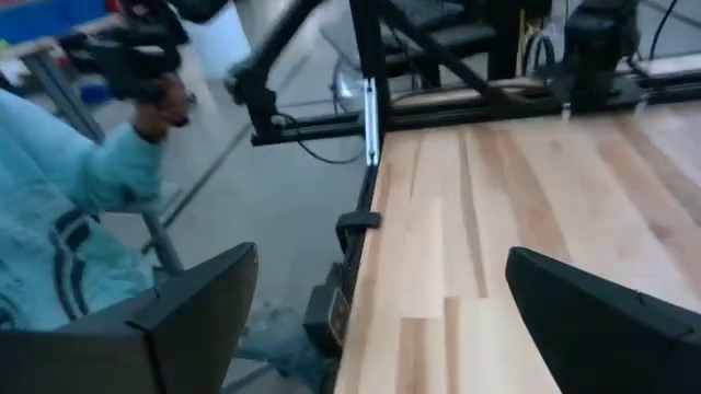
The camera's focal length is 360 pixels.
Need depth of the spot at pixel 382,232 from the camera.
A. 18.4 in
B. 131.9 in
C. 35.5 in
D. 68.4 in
A.
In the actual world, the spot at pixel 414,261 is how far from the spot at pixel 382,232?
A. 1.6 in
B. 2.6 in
B.
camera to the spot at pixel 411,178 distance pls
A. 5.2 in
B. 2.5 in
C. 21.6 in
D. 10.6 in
C.
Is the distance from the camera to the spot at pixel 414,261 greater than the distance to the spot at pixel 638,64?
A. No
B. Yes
A.
